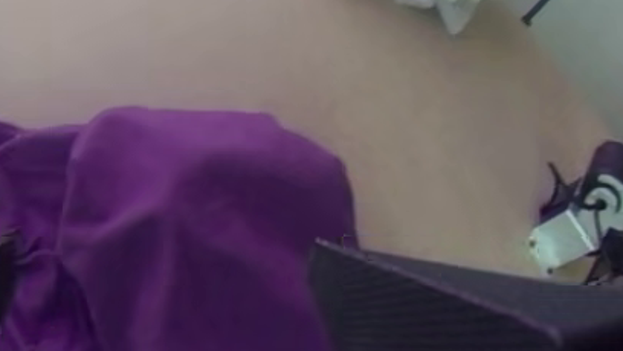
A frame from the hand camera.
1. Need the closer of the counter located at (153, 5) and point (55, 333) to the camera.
point (55, 333)
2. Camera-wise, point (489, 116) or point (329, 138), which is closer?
point (329, 138)
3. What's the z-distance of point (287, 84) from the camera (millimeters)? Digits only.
489
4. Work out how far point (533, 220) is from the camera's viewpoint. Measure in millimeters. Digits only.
563
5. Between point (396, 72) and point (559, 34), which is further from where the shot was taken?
point (559, 34)
